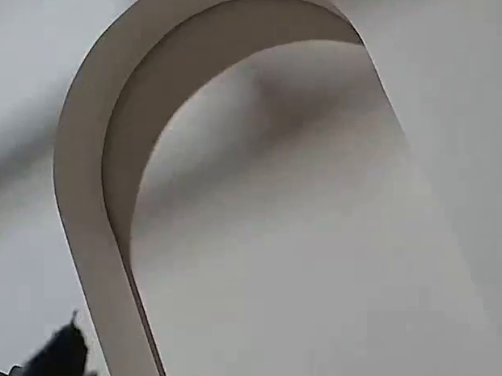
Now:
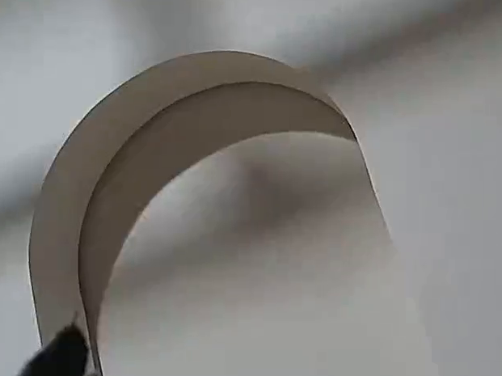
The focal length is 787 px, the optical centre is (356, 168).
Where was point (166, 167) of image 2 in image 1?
[177, 90]
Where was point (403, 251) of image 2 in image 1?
[419, 148]
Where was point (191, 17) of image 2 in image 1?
out of view
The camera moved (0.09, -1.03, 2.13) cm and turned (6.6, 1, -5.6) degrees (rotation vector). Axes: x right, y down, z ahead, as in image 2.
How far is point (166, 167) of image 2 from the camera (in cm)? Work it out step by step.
In image 1: (177, 90)
Lens distortion: small
Corrected for the turn = (177, 90) rotated by (-6.6, -1, 5.6) degrees = (168, 163)
Disparity in y = 163 - 167 = -4 px, too small to triangulate
Estimated depth ≈ 191.4 cm
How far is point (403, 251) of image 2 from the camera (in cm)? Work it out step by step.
In image 1: (419, 148)
Lens distortion: small
Corrected for the turn = (419, 148) rotated by (-6.6, -1, 5.6) degrees = (403, 244)
Disparity in y = 244 - 251 = -7 px, too small to triangulate
Estimated depth ≈ 149.4 cm
